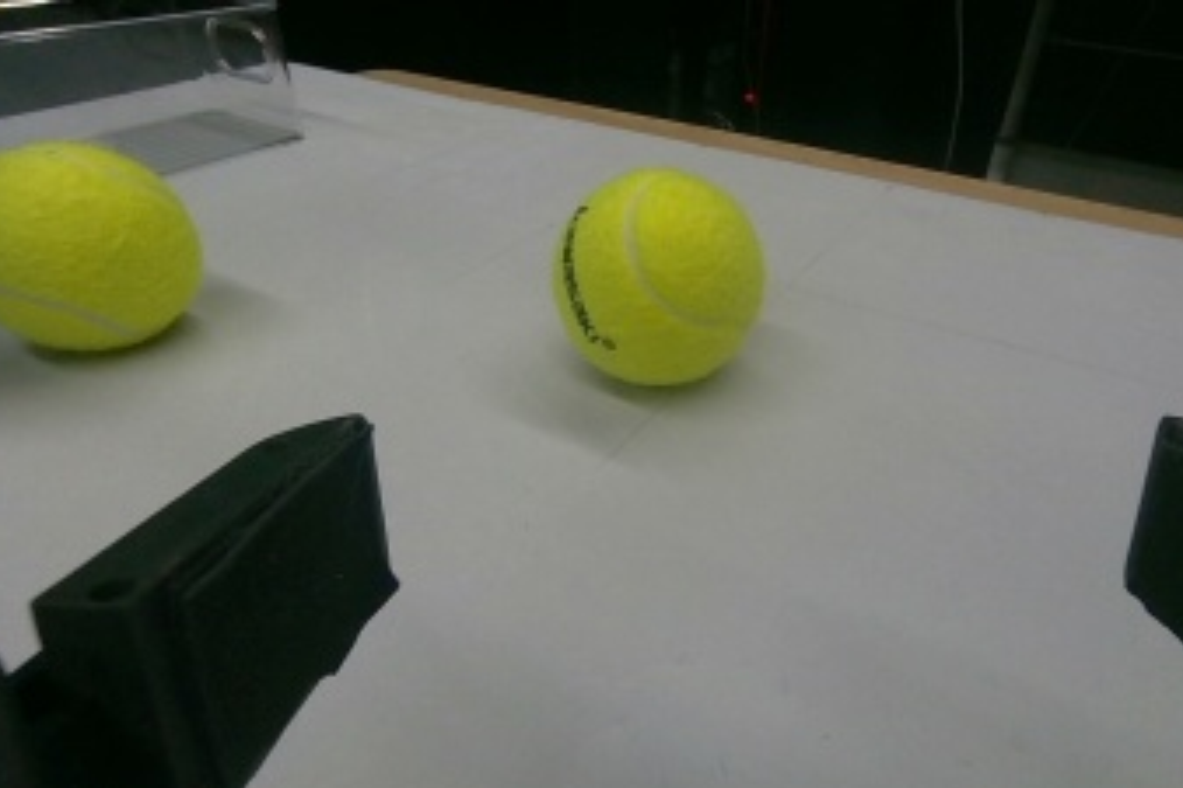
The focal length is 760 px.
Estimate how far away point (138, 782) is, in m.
0.057
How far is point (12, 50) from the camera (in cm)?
31.7
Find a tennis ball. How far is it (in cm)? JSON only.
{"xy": [78, 253], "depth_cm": 22.4}
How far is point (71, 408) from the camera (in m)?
0.231
